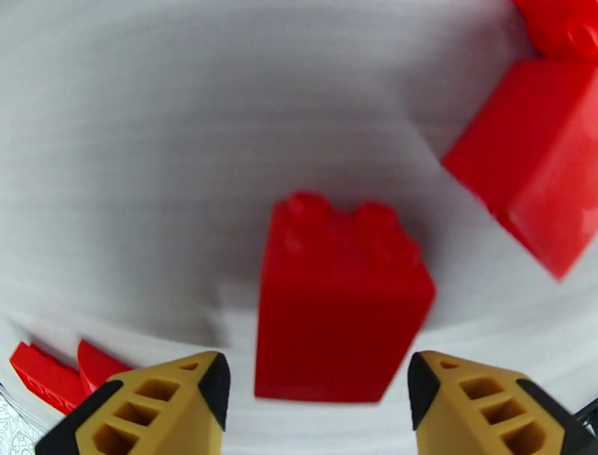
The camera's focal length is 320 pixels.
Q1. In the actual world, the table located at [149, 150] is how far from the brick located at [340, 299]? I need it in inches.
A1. 2

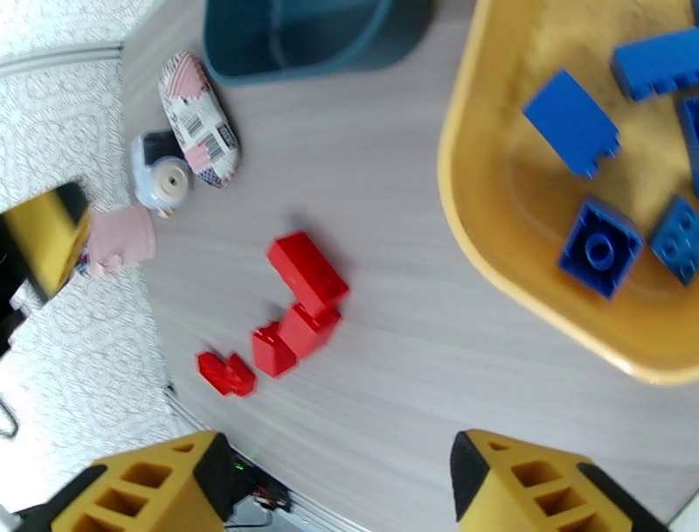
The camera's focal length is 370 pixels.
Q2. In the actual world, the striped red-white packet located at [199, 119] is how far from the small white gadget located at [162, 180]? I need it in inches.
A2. 4

